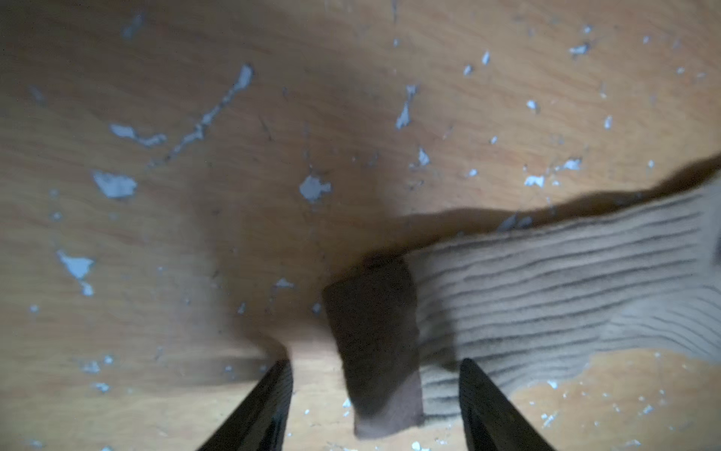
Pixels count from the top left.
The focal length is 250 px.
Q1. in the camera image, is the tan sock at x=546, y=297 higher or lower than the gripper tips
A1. Higher

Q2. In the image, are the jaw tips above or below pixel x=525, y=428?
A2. Above

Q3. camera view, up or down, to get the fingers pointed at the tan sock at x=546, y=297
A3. Up

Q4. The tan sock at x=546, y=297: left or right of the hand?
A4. Right

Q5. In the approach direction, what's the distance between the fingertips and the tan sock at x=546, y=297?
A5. Approximately 0.024 m

